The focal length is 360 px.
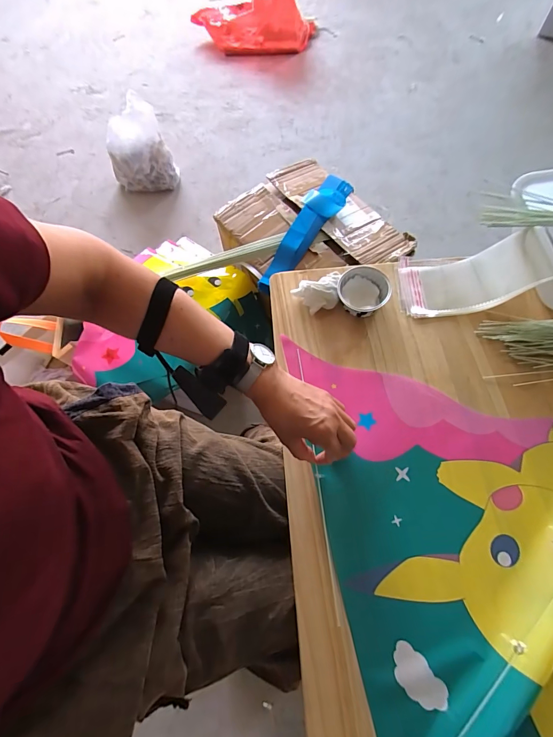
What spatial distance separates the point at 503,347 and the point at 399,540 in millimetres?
330

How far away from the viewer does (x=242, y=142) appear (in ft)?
5.281

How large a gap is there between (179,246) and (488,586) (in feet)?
3.381

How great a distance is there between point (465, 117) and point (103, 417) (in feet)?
6.372

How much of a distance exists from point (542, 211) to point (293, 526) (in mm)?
610

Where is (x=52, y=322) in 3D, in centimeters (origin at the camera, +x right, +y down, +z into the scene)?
(-55.0, -11.3, 88.9)

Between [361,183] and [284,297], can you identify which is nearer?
[284,297]

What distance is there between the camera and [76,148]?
5.390 feet

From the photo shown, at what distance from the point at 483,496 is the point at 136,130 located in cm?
163.0

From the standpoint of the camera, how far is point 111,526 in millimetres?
382

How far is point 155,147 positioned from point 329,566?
4.953ft

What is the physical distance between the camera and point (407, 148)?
1573mm

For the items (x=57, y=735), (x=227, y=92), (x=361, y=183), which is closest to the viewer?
(x=57, y=735)

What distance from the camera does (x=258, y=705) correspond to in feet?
2.788

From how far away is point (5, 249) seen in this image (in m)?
0.250

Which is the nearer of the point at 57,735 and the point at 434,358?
the point at 57,735

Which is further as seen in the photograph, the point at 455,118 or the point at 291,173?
the point at 455,118

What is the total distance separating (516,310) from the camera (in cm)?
57.6

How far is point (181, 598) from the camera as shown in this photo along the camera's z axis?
418mm

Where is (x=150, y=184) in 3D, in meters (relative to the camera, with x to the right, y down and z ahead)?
(-0.498, -0.729, 1.433)

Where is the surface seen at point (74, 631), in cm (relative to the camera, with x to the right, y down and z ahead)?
(-18.8, 24.6, 33.8)

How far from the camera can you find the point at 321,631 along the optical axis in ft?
1.375

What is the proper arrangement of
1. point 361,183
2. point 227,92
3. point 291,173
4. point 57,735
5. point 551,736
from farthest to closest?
point 227,92, point 361,183, point 291,173, point 551,736, point 57,735
